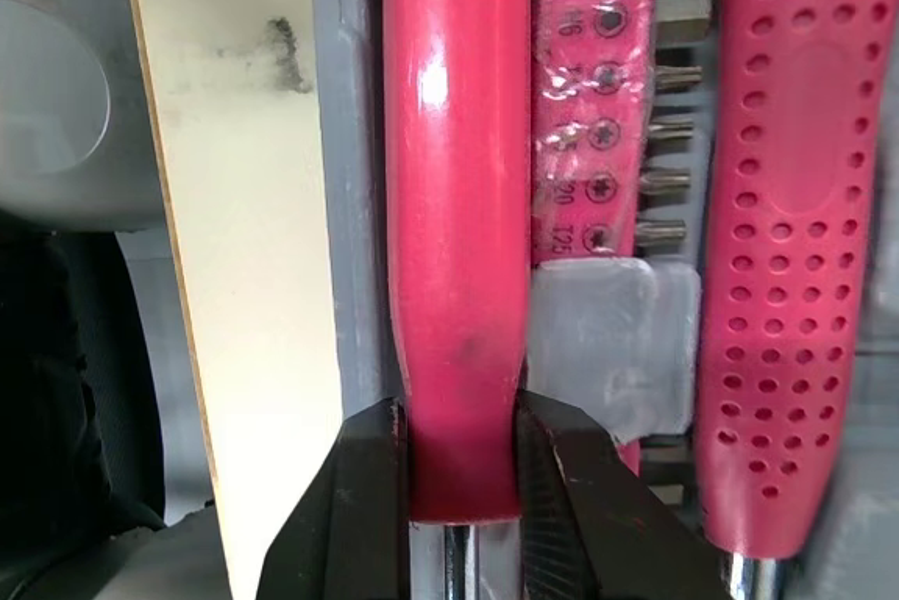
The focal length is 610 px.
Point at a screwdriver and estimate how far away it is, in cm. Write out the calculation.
Location: (453, 222)
Edges: (400, 364), (522, 364)
Size in pixels = 522 - 400 = 122 px
Physical size ≈ 1.7 cm
Distance from the camera = focal length * physical size / size in pixels = 610 * 1.7 / 122 = 8.5 cm
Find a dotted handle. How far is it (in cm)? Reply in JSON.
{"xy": [773, 253], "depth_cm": 9.1}
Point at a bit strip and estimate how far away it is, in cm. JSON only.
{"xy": [612, 130], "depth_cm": 9.3}
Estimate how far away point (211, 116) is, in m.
0.128
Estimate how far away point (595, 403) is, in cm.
10.3
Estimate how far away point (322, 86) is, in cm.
9.6
